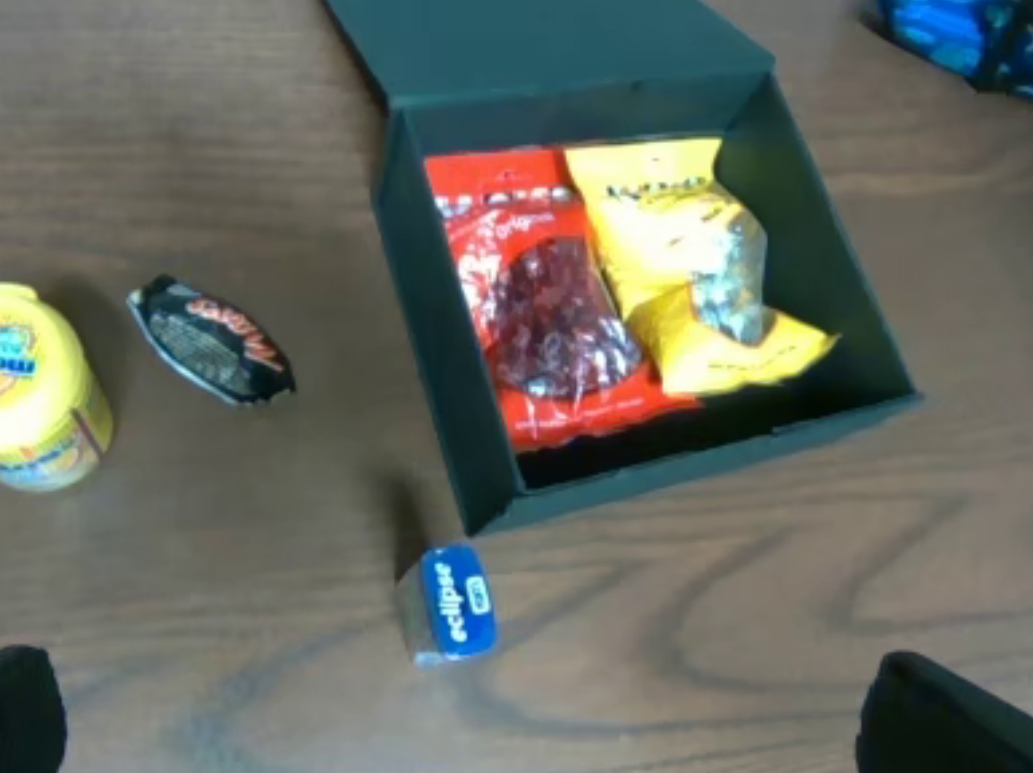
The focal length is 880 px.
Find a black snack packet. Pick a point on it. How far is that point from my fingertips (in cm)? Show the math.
Where the fingertips would meet: at (445, 696), depth ≈ 9.5 cm
Black snack packet: at (207, 336), depth ≈ 39.0 cm
Forward = object depth − fingertip depth = 39.0 − 9.5 = 29.5 cm
Right of the fingertips ≈ -10.9 cm
Down from the fingertips ≈ -5.6 cm
Total distance = √(forward² + right² + down²) = √(29.5² + (-10.9)² + (-5.6)²) = 31.9 cm
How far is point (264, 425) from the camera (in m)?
0.398
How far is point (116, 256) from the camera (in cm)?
41.2
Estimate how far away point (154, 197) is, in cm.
42.6
